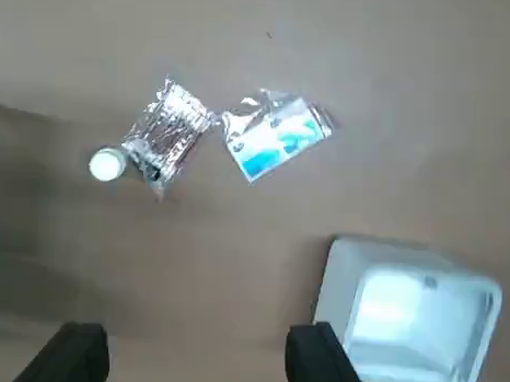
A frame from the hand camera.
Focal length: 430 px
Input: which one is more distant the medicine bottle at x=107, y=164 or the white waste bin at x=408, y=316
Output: The white waste bin.
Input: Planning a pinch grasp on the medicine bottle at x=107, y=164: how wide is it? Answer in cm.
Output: 4.1 cm.
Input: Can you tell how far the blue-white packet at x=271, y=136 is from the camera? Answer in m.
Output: 0.490 m.
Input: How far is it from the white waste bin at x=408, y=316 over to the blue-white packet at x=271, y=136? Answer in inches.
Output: 11.5 in.
